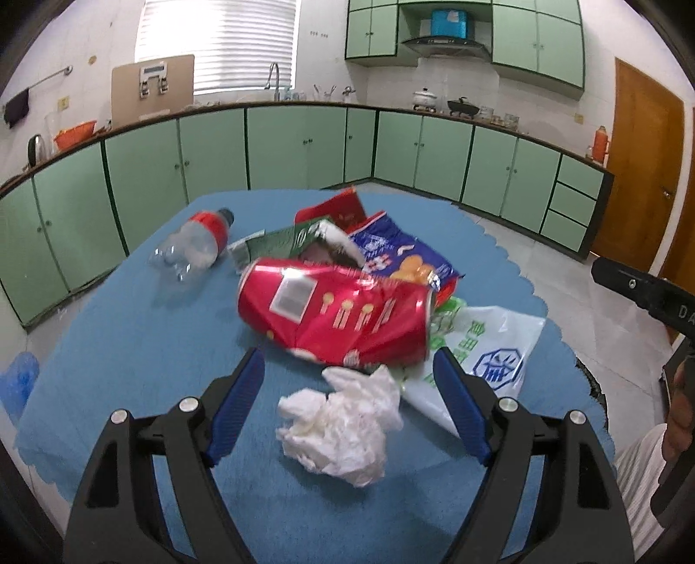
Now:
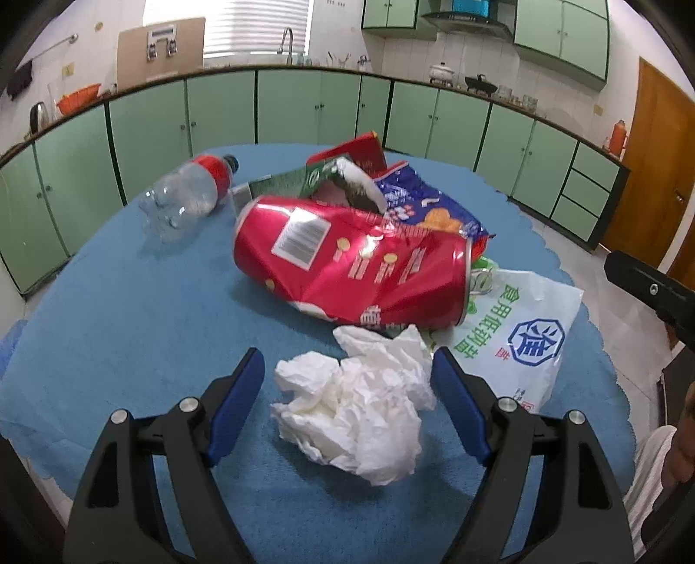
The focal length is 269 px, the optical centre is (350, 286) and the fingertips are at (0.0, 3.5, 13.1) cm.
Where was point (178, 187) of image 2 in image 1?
[183, 246]
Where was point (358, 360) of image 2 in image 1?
[341, 393]
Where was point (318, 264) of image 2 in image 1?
[308, 317]
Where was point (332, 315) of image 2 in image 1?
[321, 358]
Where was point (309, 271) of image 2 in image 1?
[301, 323]
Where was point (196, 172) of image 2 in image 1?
[197, 231]
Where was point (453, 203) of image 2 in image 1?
[426, 248]
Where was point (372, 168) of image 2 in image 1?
[354, 220]
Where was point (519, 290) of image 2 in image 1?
[485, 324]
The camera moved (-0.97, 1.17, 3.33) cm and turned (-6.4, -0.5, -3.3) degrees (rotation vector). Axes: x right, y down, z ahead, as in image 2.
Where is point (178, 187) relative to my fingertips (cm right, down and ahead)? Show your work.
Same point in image 1: (183, 246)
Lens distortion: too large to triangulate
Depth by eye ~ 19.1 cm
Right of the camera ~ -15.3 cm
Down from the camera ~ -8.8 cm
Offset = (right, down, depth) - fingertips = (-15.3, -8.8, 19.1) - (0.0, 3.5, 13.1) = (-15.3, -12.3, 6.0) cm
Would closing now pinch that exact spot? no
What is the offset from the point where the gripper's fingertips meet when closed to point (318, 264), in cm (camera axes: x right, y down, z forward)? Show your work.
Same point in image 1: (308, 317)
Lens distortion: too large to triangulate
Depth by eye ~ 14.5 cm
Right of the camera = (x - centre x) * depth / focal length = (318 - 350) * 14.5 / 269 = -1.7 cm
Down from the camera = (y - centre y) * depth / focal length = (264 - 286) * 14.5 / 269 = -1.2 cm
Offset = (right, down, depth) - fingertips = (-1.7, -1.2, 14.5) - (0.0, 3.5, 13.1) = (-1.7, -4.7, 1.4) cm
Would closing now pinch that exact spot? no
